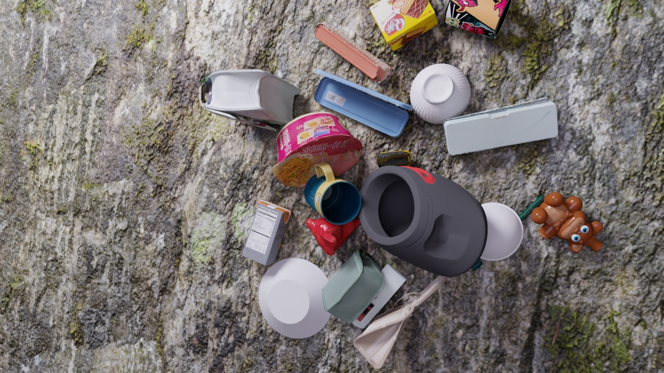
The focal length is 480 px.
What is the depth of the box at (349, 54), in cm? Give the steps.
Edges: (314, 27), (387, 77)
Physical size ≈ 18.4 cm
Size in the image = √((387 − 314)² + (77 − 27)²) = 88 px
Depth = focal length × physical size ÷ size in the image = 480 × 18.4 ÷ 88 = 100.4 cm
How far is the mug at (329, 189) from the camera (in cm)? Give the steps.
Edges: (309, 178), (356, 216)
Physical size ≈ 11.7 cm
Size in the image = √((356 − 309)² + (216 − 178)²) = 60 px
Depth = focal length × physical size ÷ size in the image = 480 × 11.7 ÷ 60 = 93.6 cm
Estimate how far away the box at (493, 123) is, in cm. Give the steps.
Edges: (445, 136), (557, 115)
Physical size ≈ 21.2 cm
Size in the image = √((557 − 445)² + (136 − 115)²) = 114 px
Depth = focal length × physical size ÷ size in the image = 480 × 21.2 ÷ 114 = 89.3 cm
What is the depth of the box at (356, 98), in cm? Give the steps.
Edges: (317, 87), (406, 123)
Physical size ≈ 19.5 cm
Size in the image = √((406 − 317)² + (123 − 87)²) = 96 px
Depth = focal length × physical size ÷ size in the image = 480 × 19.5 ÷ 96 = 97.5 cm
